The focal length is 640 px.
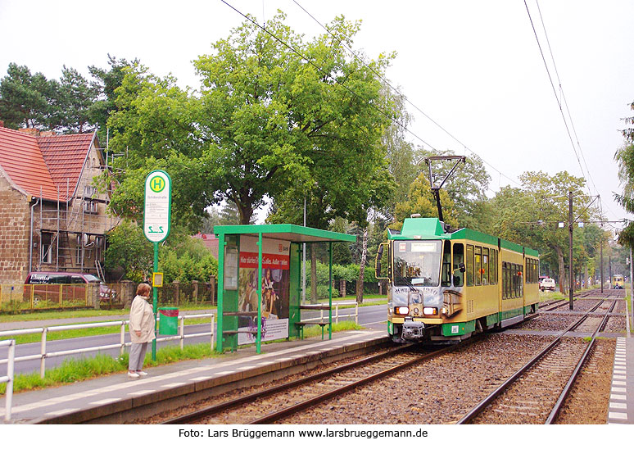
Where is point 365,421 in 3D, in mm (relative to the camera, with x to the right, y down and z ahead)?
(686, 2771, 9062)

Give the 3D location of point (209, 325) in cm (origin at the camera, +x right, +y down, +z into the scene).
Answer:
(-452, 425, 2705)

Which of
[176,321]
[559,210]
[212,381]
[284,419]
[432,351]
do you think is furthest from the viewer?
[559,210]

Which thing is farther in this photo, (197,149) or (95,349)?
(197,149)

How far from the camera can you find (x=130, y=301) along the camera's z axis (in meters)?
36.6

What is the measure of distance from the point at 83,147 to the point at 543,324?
1312 inches

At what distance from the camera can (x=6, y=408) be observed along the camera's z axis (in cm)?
776

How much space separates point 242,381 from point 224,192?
1825 cm

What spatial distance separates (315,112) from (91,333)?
1246 cm

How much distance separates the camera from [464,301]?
17875 mm

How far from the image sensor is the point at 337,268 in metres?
59.2

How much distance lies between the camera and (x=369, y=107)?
27938 millimetres

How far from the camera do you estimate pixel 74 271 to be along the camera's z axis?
4219cm

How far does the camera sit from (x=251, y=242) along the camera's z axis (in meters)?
15.6

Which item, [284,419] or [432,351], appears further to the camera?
[432,351]

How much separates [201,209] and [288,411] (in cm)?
2093

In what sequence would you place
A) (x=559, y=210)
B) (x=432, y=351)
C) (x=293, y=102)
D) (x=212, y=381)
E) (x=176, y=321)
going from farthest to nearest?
(x=559, y=210) > (x=293, y=102) > (x=432, y=351) > (x=176, y=321) > (x=212, y=381)

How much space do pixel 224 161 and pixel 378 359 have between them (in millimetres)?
13380

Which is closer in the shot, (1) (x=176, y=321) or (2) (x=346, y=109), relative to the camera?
(1) (x=176, y=321)

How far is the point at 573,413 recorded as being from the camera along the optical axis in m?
10.0

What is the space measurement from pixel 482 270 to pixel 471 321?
5.89 feet

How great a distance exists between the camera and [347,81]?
2759cm

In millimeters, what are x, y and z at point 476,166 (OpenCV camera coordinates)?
(17696, -6414, 71562)
